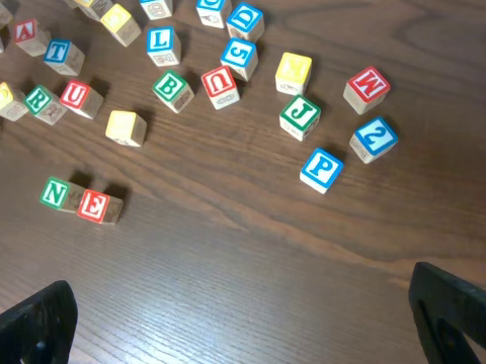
### If someone pokes the left side of the yellow-faced cube located at (293, 74) from the camera's perspective, does it slide closer or farther with respect to the blank yellow cube located at (5, 97)?
farther

### Which border of the image, left or right, is farther from the blank yellow cube located at (5, 97)?
right

### If the yellow-faced cube located at (293, 74) slid straight away from the gripper, which way would it move across this image, right or left?
right

